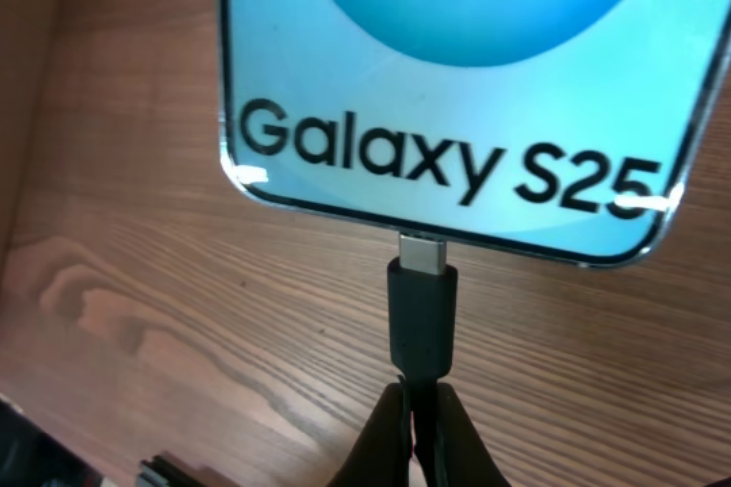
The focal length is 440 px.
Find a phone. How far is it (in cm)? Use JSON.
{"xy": [481, 122], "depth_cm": 5.6}
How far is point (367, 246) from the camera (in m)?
0.370
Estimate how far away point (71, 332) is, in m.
0.546
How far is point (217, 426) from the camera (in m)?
0.427
